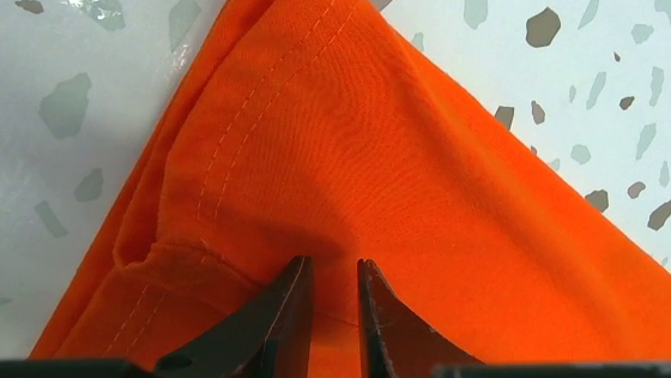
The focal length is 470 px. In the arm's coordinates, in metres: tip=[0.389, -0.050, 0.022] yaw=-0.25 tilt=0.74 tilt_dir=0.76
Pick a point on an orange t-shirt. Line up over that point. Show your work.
Orange t-shirt: at (310, 137)
Where the gripper would land: (321, 255)
Gap right in the image ≈ -0.004 m
Gap up in the image ≈ 0.040 m
Image right, in the arm's axes = (cos(yaw), sin(yaw)) = (cos(-0.25), sin(-0.25)) = (0.969, -0.247)
Image up, in the arm's axes = (-sin(yaw), cos(yaw)) = (0.247, 0.969)
Move = gap right · image right + gap up · image up = -0.004 · (0.969, -0.247) + 0.040 · (0.247, 0.969) = (0.006, 0.040) m
Goal = tip + move = (0.389, -0.050) + (0.006, 0.040) = (0.395, -0.010) m
Distance to move = √(0.006² + 0.040²) = 0.040 m
Lined up to begin with (within 0.02 m)? 0.040 ≥ 0.02, so no
